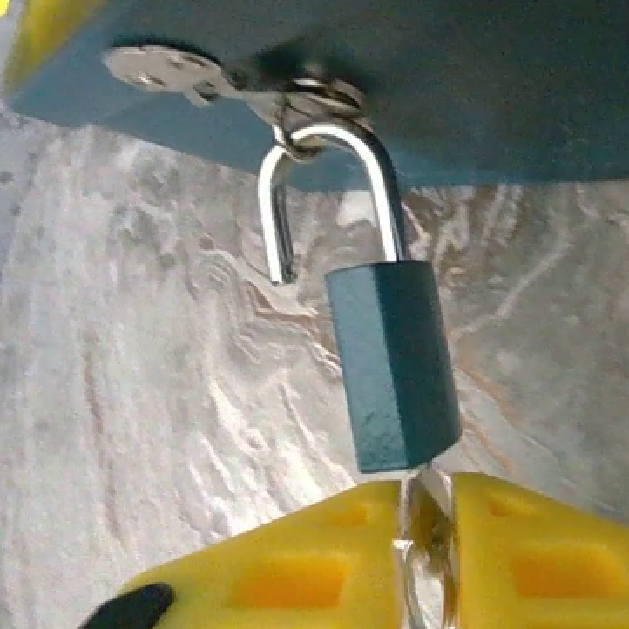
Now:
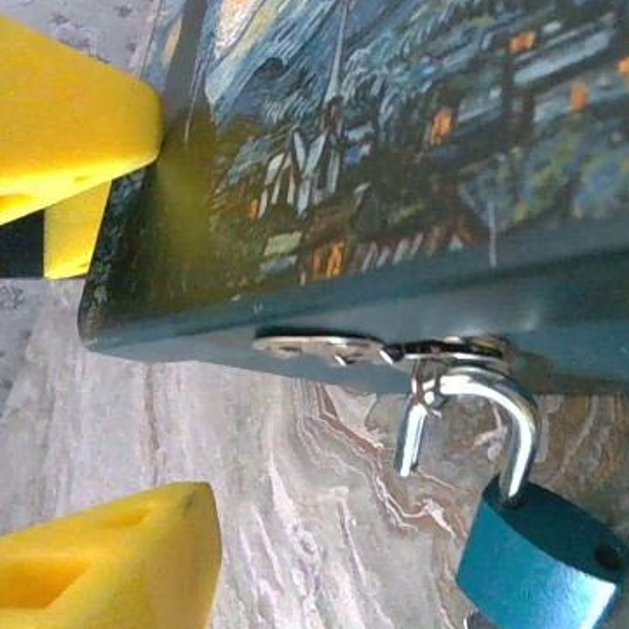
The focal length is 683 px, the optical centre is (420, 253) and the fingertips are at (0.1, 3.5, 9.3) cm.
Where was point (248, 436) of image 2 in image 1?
[188, 372]
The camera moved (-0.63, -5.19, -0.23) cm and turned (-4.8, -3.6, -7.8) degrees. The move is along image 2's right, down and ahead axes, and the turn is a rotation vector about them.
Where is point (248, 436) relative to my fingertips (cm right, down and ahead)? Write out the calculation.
In image 1: (188, 372)
Lens distortion: small
Without the rotation = (188, 372) rotated by (4.8, 3.6, 7.8) degrees = (227, 284)
Parallax in y = 284 − 436 = -152 px
Pixels from centre = 284 − 253 = 31 px
Depth = (focal length × move down − pixels from centre × move ahead) ÷ parallax = (683 × (-5.19) − 31 × (-0.23)) ÷ (-152) = (-3544.77 − (-7.13)) ÷ (-152) = -3537.64 ÷ (-152) = 23.3 cm
Right of the camera = (x − centre x) × depth ÷ focal length = (248 − 420) × 23.3 ÷ 683 = -5.9 cm
Down from the camera = (y − centre y) × depth ÷ focal length = (436 − 253) × 23.3 ÷ 683 = 6.2 cm
From the fingertips = (right, down, depth) − fingertips = (-5.9, 6.2, 23.3) − (0.1, 3.5, 9.3) = (-6.0, 2.7, 14.0) cm
Between the fingers? no
